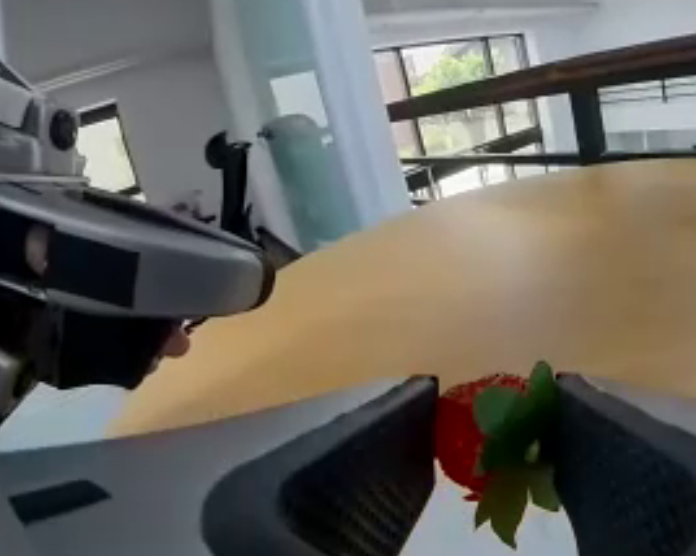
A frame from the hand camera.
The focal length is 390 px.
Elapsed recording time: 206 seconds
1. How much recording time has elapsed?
The elapsed recording time is 206 seconds.
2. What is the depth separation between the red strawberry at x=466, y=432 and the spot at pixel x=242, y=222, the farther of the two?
84.5 inches
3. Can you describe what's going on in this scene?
A gripper is holding a red strawberry with green leaves in front of a wooden-topped table. Another piece of grey and black equipment reaches in from the left. Behind the table are white walls, a dark railing and bright windows with some greenery outside.
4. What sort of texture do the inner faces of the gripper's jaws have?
A ridged, bumpy texture.
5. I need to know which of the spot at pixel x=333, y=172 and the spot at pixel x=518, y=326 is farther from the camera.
the spot at pixel x=333, y=172
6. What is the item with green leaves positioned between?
Between the two dark gripper jaws.
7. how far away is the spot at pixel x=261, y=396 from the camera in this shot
16.1 inches
